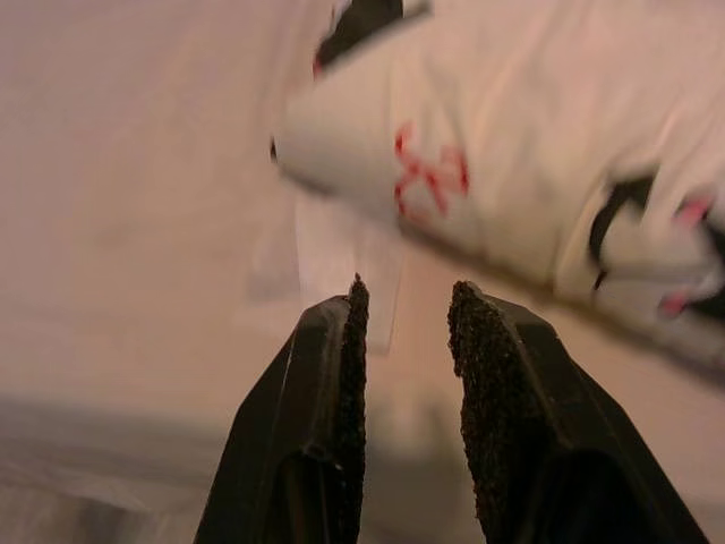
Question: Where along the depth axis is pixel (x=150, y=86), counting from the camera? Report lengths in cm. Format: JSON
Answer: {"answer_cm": 43}

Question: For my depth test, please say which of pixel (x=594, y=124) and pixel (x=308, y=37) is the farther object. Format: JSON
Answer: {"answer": "pixel (x=308, y=37)"}

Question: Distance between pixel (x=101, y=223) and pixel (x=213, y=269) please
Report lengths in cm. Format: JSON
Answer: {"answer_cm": 11}

